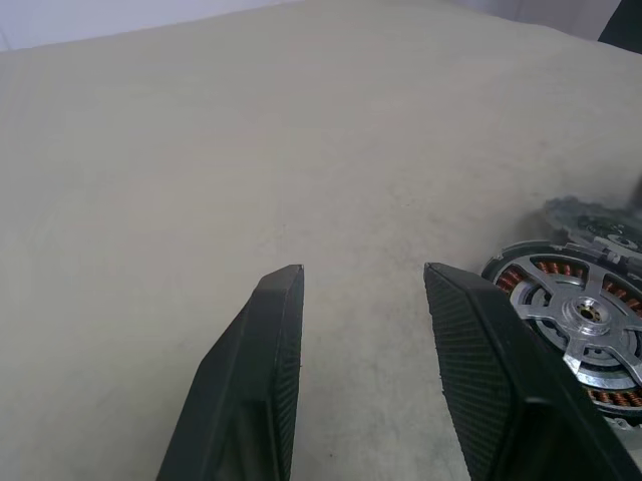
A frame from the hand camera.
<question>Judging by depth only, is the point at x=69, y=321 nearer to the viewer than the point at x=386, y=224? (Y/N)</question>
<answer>Y.</answer>
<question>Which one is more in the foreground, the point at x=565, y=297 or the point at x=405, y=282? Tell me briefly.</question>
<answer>The point at x=565, y=297 is closer to the camera.</answer>
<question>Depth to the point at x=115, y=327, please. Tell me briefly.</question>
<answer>It's about 17.7 centimeters away.</answer>
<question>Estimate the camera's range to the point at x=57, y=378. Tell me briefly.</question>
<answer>About 15.9 centimeters from the camera.</answer>
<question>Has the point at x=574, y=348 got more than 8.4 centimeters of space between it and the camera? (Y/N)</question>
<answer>Y.</answer>
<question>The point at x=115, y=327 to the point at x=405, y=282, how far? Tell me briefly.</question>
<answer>Looks like 14.0 centimeters.</answer>
